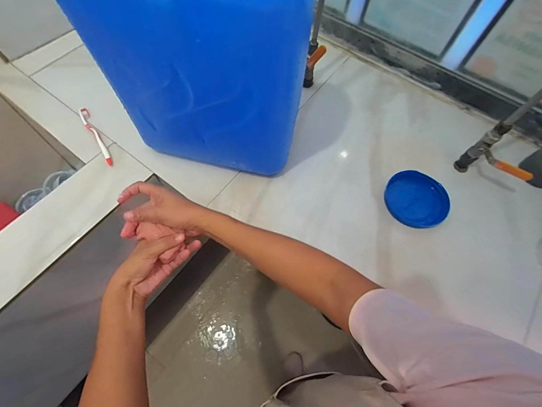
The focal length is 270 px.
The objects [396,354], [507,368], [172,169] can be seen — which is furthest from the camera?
[172,169]

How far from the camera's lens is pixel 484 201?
0.600 m

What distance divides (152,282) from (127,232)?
3.28 inches

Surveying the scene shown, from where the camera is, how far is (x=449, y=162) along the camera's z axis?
2.043 feet

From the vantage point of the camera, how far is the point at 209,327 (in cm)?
126.1

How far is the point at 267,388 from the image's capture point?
1197 mm

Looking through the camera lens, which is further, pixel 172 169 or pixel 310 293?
pixel 172 169

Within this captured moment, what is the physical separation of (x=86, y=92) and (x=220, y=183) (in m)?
0.455

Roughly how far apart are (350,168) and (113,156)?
1.706 feet

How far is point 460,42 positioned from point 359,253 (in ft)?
1.716

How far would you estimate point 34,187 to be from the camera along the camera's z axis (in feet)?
2.969

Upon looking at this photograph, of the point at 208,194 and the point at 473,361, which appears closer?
the point at 473,361

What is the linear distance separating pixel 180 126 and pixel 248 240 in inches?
9.25

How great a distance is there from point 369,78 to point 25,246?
33.77 inches

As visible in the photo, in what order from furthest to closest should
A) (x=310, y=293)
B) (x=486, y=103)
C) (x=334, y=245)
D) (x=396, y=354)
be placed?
(x=486, y=103)
(x=334, y=245)
(x=310, y=293)
(x=396, y=354)

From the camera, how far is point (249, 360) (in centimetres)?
122.6

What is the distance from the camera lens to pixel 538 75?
576 millimetres

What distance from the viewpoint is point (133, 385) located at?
0.321m

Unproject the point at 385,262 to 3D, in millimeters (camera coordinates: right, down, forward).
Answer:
(221, 114, 521)

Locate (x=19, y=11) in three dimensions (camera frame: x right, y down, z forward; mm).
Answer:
(-633, -483, 680)

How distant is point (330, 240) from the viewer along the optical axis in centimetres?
54.1

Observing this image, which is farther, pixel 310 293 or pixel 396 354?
pixel 310 293

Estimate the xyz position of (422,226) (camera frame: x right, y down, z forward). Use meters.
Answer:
(0.309, 0.046, 0.549)
